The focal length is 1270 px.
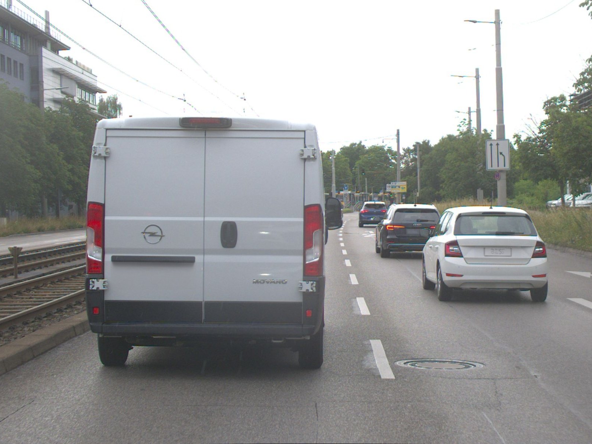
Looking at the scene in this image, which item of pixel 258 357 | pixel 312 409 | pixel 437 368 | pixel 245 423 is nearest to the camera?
pixel 245 423

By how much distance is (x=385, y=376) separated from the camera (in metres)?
11.1

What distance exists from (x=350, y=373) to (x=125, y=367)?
2.01 metres

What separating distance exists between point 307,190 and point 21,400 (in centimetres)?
273

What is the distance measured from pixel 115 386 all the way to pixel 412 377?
261 cm

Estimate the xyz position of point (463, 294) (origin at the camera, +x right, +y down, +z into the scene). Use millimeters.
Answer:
(2427, 1041, 18303)

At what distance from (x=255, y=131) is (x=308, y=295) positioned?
1.34 meters

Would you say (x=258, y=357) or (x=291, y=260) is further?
(x=258, y=357)

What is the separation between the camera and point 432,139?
67.0 metres

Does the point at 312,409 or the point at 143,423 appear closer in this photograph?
the point at 143,423

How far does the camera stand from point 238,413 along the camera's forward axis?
9.33 metres

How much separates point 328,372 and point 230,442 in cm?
242

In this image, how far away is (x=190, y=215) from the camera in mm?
9946

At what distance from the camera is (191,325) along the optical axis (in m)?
9.86

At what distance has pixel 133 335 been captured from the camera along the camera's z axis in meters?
9.88

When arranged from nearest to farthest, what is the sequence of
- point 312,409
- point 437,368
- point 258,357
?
point 312,409 → point 258,357 → point 437,368

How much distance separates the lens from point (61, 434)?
8.46m

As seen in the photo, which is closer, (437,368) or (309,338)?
(309,338)

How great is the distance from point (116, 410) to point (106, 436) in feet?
3.54

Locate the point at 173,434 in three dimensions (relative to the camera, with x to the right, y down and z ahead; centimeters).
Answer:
(-81, 139, 835)

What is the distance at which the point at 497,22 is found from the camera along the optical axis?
219 feet

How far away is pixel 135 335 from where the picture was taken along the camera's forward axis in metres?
9.96

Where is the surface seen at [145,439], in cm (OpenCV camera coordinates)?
(-96, 139, 816)
